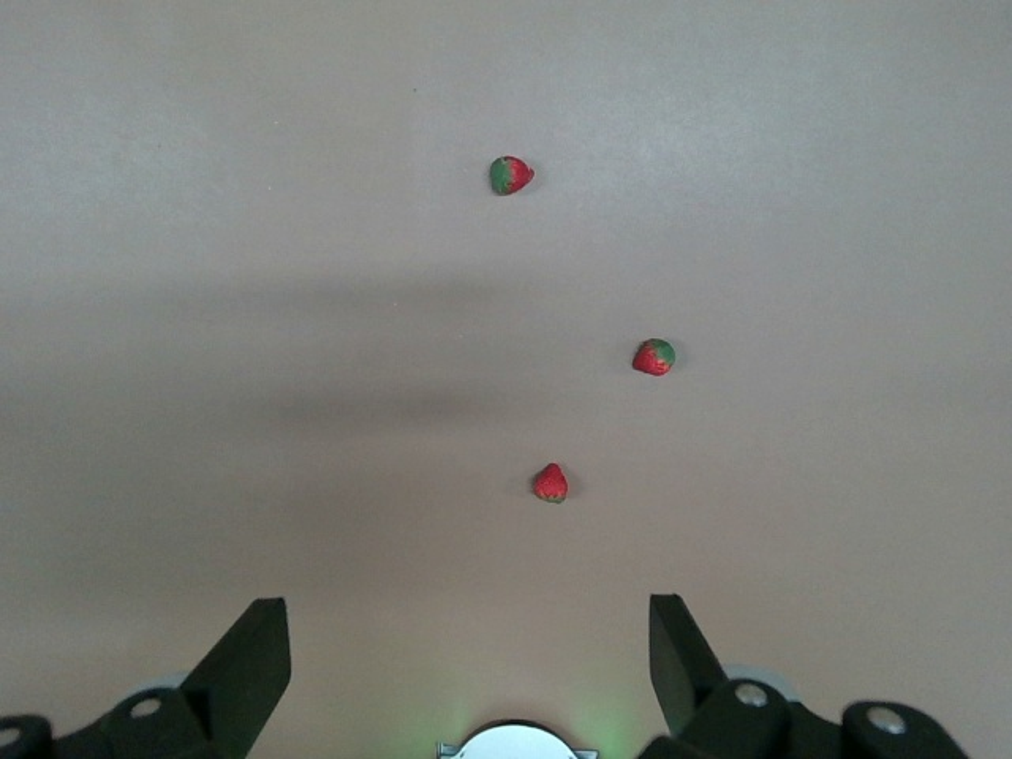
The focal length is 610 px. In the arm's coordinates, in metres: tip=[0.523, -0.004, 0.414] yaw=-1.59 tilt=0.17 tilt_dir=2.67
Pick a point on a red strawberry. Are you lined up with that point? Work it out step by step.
Red strawberry: pixel (549, 483)
Spot straight below the gripper: (527, 324)
Gap right in the image ≈ 0.020 m
Gap up in the image ≈ -0.152 m
Image right, in the arm's axes = (cos(yaw), sin(yaw)) = (cos(-1.59), sin(-1.59)) = (-0.019, -1.000)
Image up, in the arm's axes = (-sin(yaw), cos(yaw)) = (1.000, -0.019)
Move = gap right × image right + gap up × image up = 0.020 × (-0.019, -1.000) + (-0.152) × (1.000, -0.019) = (-0.152, -0.017) m
New position = tip + move = (0.523, -0.004) + (-0.152, -0.017) = (0.371, -0.021) m
Length of the move = √((-0.152)² + (-0.017)²) = 0.153 m
Lined up (within 0.02 m)? 0.153 ≥ 0.02, so no
